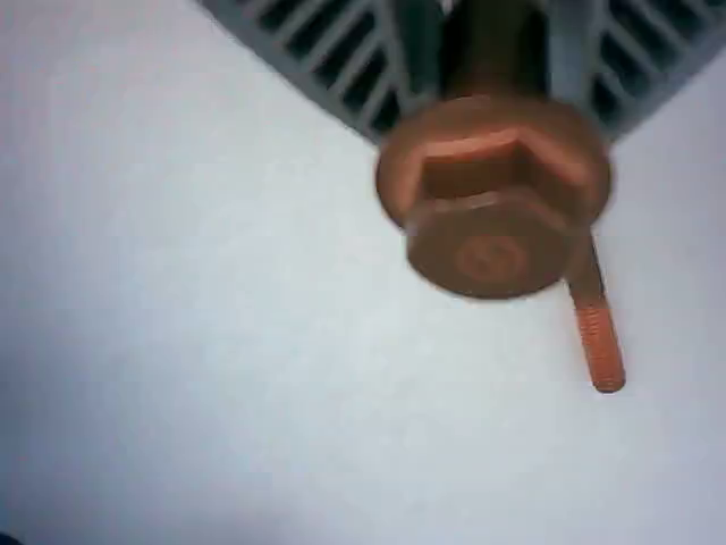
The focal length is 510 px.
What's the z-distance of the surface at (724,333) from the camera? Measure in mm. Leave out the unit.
278

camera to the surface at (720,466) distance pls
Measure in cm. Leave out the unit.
26.4

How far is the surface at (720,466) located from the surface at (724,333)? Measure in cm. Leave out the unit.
6.9

